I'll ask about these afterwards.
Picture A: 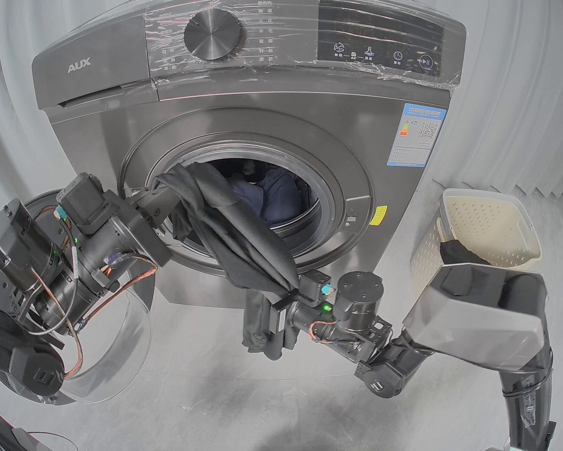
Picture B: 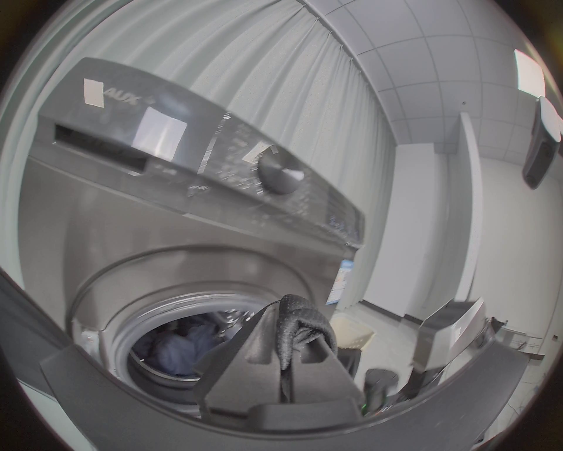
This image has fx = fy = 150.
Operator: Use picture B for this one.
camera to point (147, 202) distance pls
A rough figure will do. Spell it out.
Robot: one hundred seven millimetres
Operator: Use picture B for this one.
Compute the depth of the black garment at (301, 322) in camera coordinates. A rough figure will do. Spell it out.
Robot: sixty-nine millimetres
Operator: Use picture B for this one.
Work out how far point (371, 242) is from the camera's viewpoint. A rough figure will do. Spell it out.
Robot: one thousand seven hundred seventy-six millimetres
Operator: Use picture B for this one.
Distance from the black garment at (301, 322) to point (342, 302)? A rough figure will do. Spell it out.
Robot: one thousand nine hundred thirty millimetres
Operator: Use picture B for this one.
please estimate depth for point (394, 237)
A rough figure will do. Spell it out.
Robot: two thousand eight millimetres
